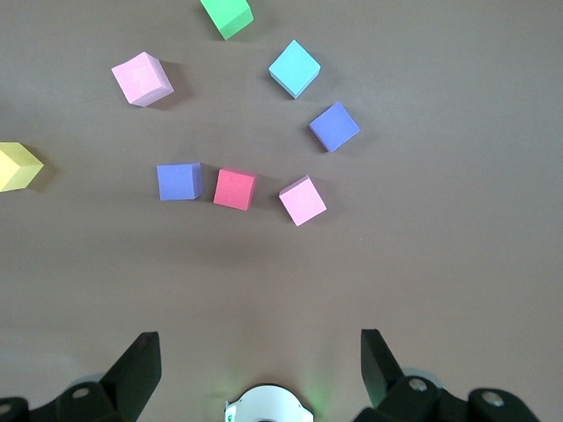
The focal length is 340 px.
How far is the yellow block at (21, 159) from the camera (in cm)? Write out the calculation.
Real span ≈ 8.1 cm
Opposite edges: (21, 144), (21, 188)
Span in the image = 188 − 144 = 44 px
Depth = focal length × real span ÷ span in the image = 340 × 8.1 ÷ 44 = 62.6 cm
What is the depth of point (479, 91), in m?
0.594
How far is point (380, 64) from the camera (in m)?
0.591
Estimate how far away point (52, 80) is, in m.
0.611
